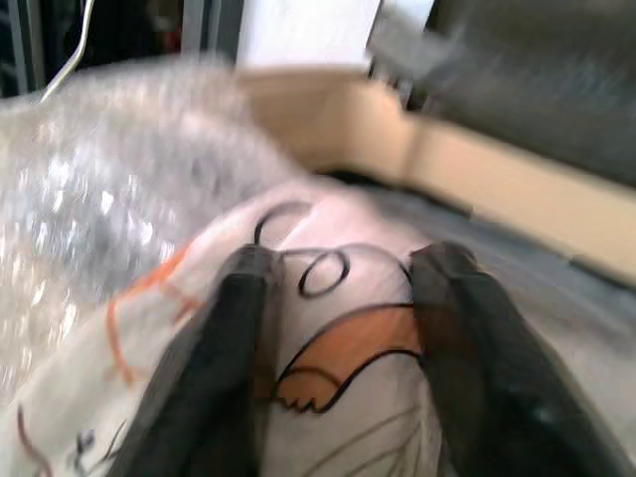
- How far into the scene is the surface at (367, 63), counting from the camera? Use a full sentence.
- From the lens, the surface at (367, 63) is about 41.4 centimetres away.
- How far is the surface at (44, 337) from me, looking through this camera? Use a full sentence.
- Along the camera's viewing axis, the surface at (44, 337) is 12.3 centimetres out.
- distance from camera to the surface at (42, 418)? Use a full sentence.
- From where the picture was taken, the surface at (42, 418) is about 9.1 centimetres away.
